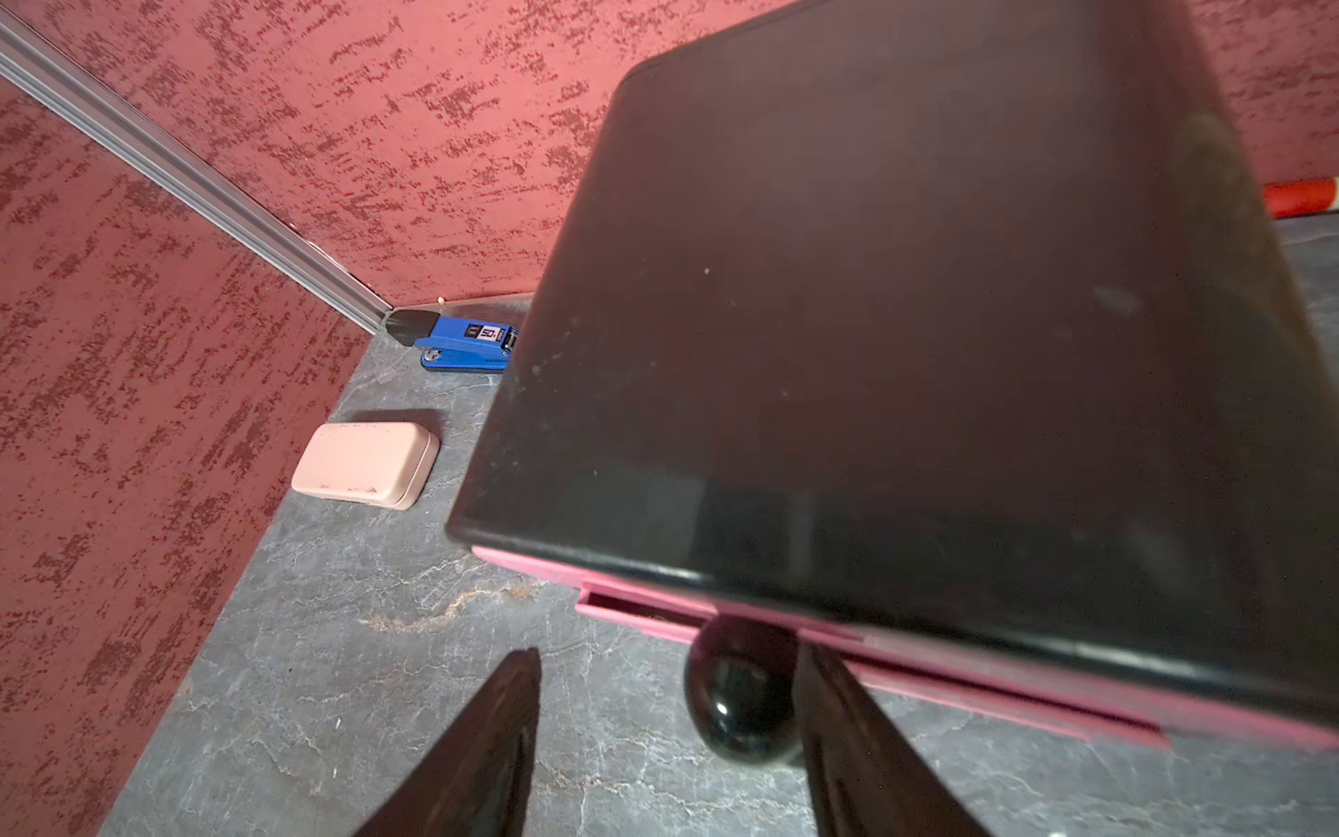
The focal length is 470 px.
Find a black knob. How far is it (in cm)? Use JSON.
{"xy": [741, 655], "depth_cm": 9.3}
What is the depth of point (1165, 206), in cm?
8.6
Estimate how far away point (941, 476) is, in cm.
8.1
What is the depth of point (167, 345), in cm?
48.0
